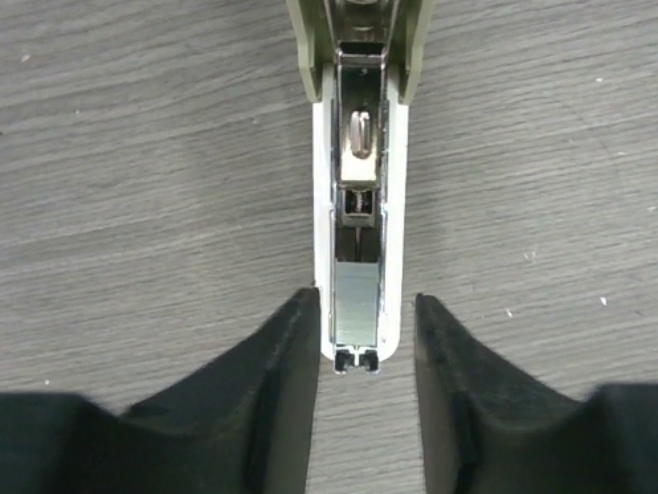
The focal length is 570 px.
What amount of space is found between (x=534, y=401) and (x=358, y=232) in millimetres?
84

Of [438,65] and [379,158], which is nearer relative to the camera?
[379,158]

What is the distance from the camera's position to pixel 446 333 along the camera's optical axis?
109 millimetres

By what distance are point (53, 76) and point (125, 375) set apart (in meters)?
0.108

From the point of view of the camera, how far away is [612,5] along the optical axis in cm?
17.0

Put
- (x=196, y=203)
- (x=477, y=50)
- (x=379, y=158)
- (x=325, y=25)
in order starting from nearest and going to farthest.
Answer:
1. (x=325, y=25)
2. (x=379, y=158)
3. (x=477, y=50)
4. (x=196, y=203)

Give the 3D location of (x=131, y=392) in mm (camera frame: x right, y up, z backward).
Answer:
(-74, -55, -222)

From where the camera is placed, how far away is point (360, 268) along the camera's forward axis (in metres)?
0.155

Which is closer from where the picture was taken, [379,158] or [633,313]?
[379,158]

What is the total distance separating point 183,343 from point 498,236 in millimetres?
120

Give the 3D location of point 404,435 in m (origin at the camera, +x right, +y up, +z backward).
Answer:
(0.030, -0.073, -0.222)

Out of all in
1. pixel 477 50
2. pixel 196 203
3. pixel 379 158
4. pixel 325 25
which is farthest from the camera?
pixel 196 203

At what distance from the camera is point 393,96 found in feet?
0.503

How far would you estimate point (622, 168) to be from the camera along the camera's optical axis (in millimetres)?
185

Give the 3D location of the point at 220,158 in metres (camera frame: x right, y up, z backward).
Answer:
(-0.035, 0.030, -0.193)

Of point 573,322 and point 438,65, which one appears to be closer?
point 438,65

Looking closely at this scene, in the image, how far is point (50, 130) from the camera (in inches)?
7.61

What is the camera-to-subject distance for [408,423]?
22.1 centimetres

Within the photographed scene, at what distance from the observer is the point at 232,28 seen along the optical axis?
180 millimetres

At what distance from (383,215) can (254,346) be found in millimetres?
65

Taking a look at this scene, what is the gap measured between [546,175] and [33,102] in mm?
170

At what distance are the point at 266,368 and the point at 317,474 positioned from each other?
0.155 metres

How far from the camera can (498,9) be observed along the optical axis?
0.173 metres
